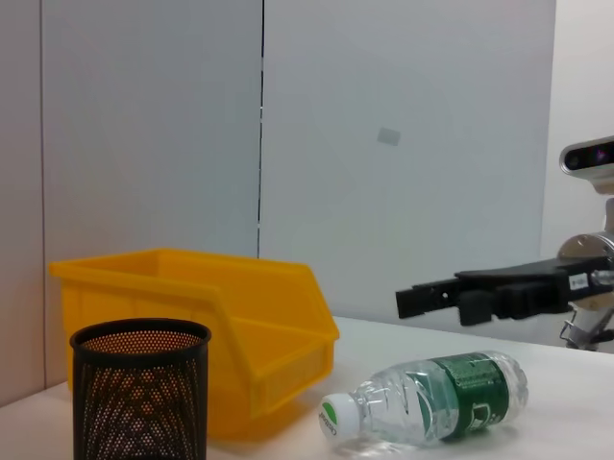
Can you estimate how far pixel (132, 88) is from the bottle at (431, 398) (millimetres)?
Answer: Best guess: 431mm.
Which is closer: the bottle at (431, 398), pixel (132, 88)?
Answer: The bottle at (431, 398) is closest.
How distant is pixel (52, 302) from pixel (55, 187) (millimetres)?
Answer: Estimated: 106mm.
Which is further into the scene, pixel (134, 284) or pixel (135, 231)?
Answer: Pixel (135, 231) is deeper.
Which is farther out, pixel (352, 352) or pixel (317, 62)?
Answer: Pixel (317, 62) is more distant.
